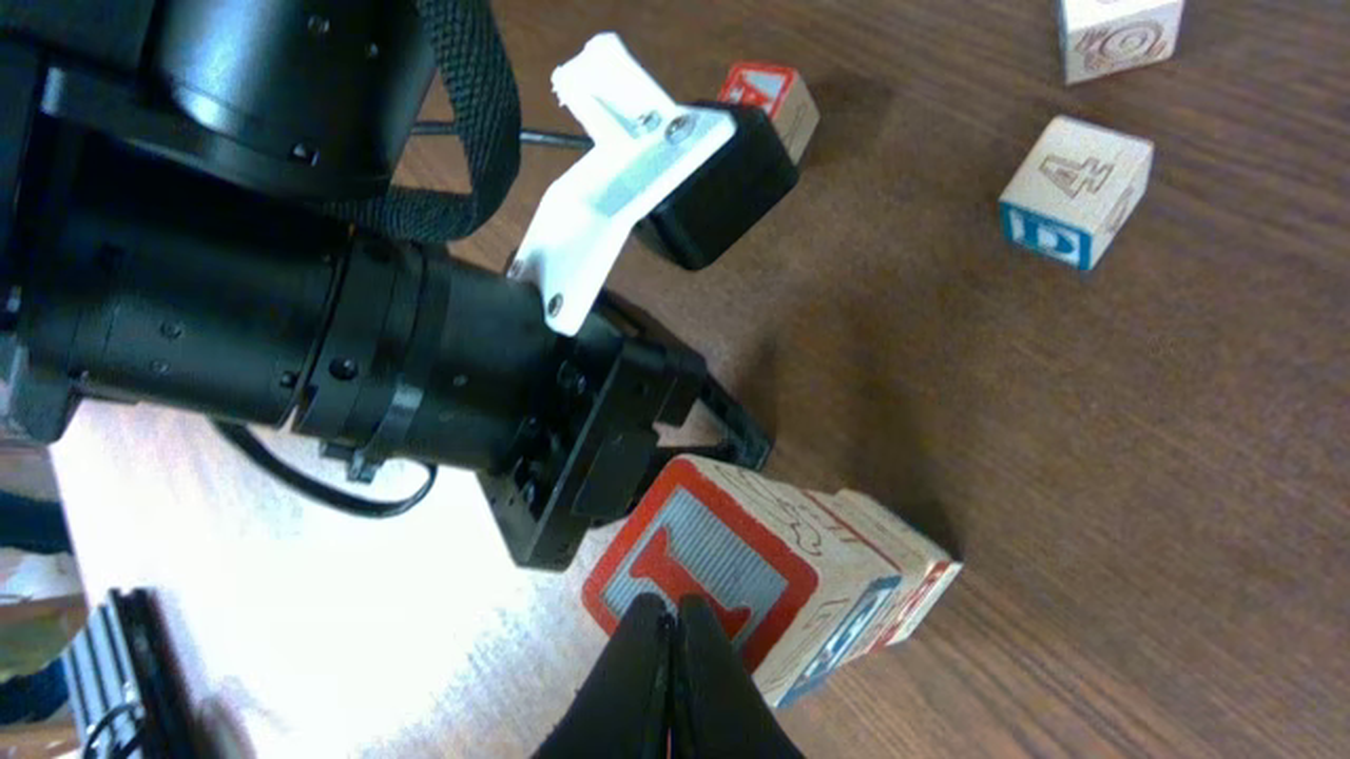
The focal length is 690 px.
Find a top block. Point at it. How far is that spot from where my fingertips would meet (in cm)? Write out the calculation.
Where the fingertips would meet: at (667, 628), depth ≈ 9.5 cm
Top block: at (1119, 32), depth ≈ 21.4 cm
Forward = object depth − fingertip depth = 21.4 − 9.5 = 11.9 cm
Right of the fingertips ≈ 14.2 cm
Down from the fingertips ≈ -14.4 cm
Straight-line distance = √(forward² + right² + down²) = √(11.9² + 14.2² + (-14.4)²) = 23.5 cm
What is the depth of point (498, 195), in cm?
15.0
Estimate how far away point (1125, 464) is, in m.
0.204
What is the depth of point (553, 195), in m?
0.203
